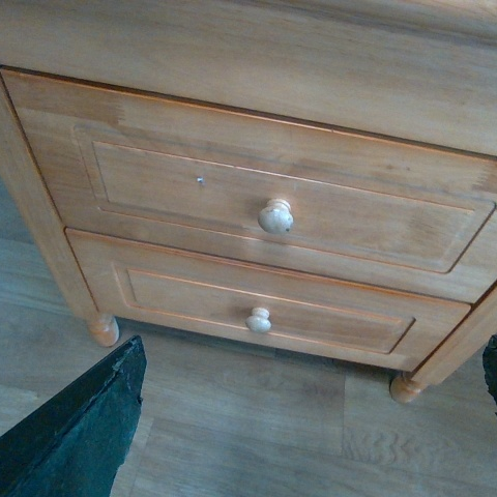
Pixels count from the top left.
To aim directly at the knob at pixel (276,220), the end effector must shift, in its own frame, down.
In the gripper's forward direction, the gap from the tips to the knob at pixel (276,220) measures 186 mm.
